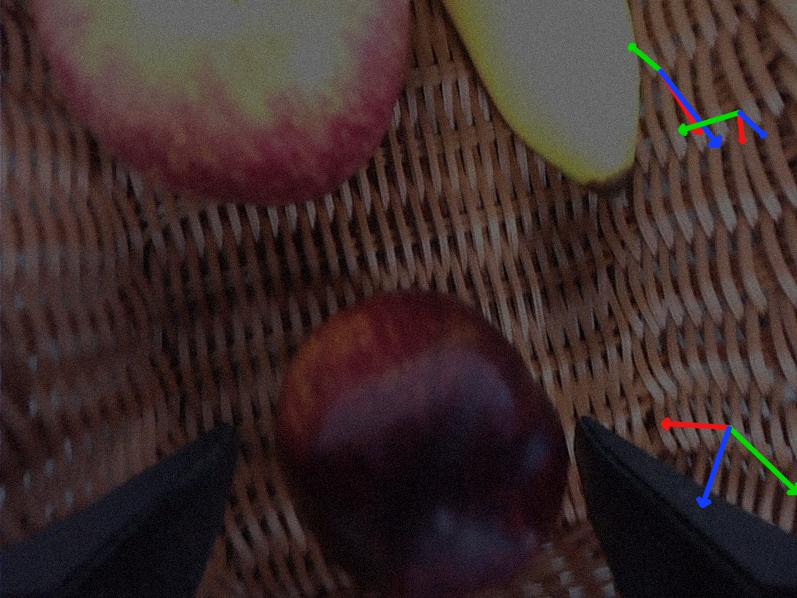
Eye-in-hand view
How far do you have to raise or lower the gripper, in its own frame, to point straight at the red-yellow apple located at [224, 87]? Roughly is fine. Up 71 mm.
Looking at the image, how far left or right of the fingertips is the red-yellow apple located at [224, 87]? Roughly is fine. Left 31 mm.
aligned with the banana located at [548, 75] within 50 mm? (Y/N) N.
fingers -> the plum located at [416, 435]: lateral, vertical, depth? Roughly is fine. Right 1 mm; up 13 mm; back 20 mm.
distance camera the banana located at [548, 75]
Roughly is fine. ~130 mm.
